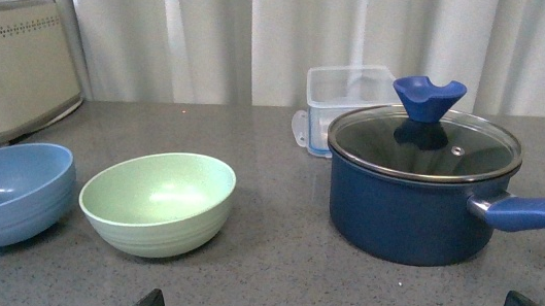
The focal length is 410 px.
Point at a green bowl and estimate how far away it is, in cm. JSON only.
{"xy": [158, 204], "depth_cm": 41.6}
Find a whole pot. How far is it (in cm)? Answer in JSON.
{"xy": [416, 199], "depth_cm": 31.3}
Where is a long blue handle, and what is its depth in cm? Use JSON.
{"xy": [514, 213], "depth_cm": 27.8}
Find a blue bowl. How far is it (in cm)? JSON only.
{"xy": [10, 209], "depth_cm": 32.5}
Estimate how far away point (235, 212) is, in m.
0.426
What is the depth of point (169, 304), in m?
0.313
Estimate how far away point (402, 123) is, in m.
0.391
